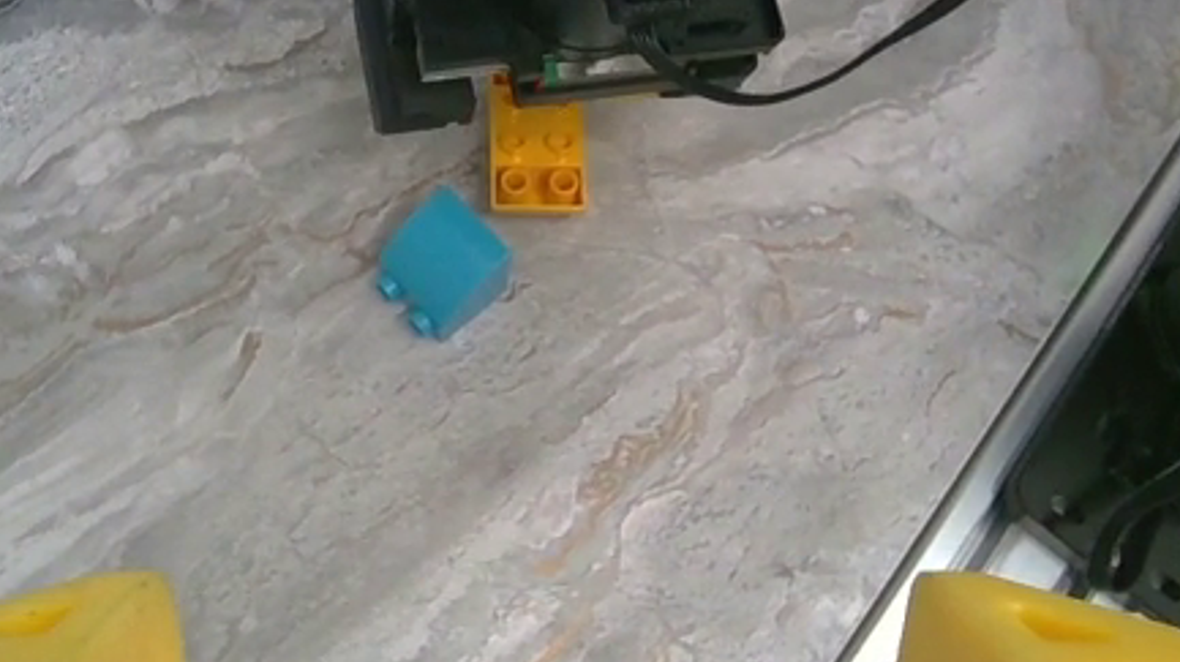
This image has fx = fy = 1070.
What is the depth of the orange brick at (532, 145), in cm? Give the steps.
Real size ≈ 3.2 cm
Opposite edges: (489, 145), (584, 145)
Size in the image = 584 - 489 = 95 px
Distance from the camera = focal length * real size / size in the image = 1070 * 3.2 / 95 = 36.0 cm
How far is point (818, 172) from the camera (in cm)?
38.8
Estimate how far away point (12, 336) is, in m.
0.338
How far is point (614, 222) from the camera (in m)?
0.372
